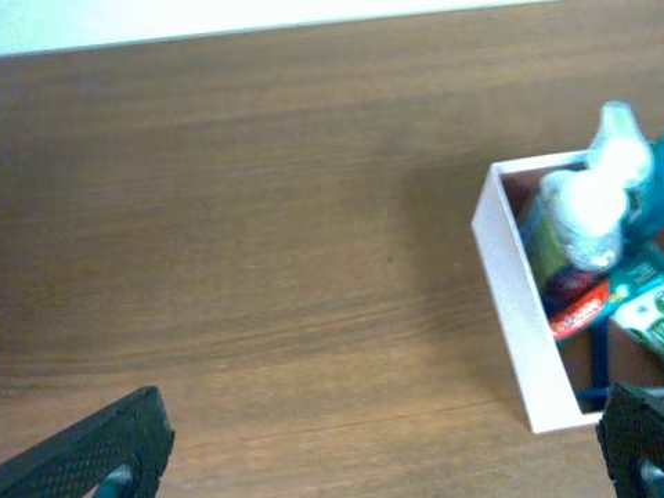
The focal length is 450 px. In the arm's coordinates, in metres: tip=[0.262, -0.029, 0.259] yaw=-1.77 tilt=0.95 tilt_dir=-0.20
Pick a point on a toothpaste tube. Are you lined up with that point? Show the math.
Toothpaste tube: at (661, 318)
Going straight down, the gripper lands at: (389, 466)
Error right in the picture: about 0.216 m
Error up in the picture: about 0.105 m
Picture right, in the arm's axes = (cos(yaw), sin(yaw)) = (cos(-1.77), sin(-1.77)) = (-0.198, -0.980)
Picture up, in the arm's axes = (-sin(yaw), cos(yaw)) = (0.980, -0.198)
Move = error right * picture right + error up * picture up = 0.216 * (-0.198, -0.980) + 0.105 * (0.980, -0.198) = (0.060, -0.232) m
Goal = tip + move = (0.262, -0.029) + (0.060, -0.232) = (0.322, -0.261) m
Distance to move = sqrt(0.060^2 + (-0.232)^2) = 0.240 m
Lined up (within 0.02 m)? 0.240 >= 0.02, so no
